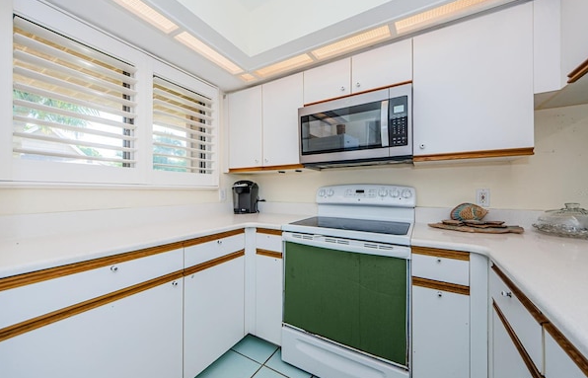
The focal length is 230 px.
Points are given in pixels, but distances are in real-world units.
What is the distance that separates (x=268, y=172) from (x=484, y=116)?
1.69m

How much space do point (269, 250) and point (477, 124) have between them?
151 centimetres

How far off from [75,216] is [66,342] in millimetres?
751

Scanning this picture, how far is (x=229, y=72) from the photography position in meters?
1.96

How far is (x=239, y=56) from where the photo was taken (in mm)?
1759

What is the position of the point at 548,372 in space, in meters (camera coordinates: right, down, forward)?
(0.66, 0.48, 0.58)

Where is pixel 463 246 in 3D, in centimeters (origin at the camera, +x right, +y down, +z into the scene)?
(80, 27, 108)

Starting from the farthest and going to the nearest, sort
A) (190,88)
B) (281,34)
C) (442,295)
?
(190,88) → (281,34) → (442,295)

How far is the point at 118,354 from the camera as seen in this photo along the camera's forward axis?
1038 mm

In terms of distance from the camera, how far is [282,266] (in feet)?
5.32

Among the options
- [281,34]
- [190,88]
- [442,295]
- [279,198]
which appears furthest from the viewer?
[279,198]

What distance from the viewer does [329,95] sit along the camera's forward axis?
1.75 metres

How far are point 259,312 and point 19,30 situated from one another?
2.13 metres

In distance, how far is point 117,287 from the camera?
103 centimetres

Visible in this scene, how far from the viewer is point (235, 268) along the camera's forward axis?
164 centimetres

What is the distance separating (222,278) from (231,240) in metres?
0.26

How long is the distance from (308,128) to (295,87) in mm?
407

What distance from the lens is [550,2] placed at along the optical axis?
1155 mm

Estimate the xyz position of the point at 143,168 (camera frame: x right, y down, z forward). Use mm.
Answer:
(-1055, -144, 1648)

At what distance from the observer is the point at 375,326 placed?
1.27 meters

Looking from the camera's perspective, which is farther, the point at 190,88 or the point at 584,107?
the point at 190,88

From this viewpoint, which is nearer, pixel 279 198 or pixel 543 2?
pixel 543 2
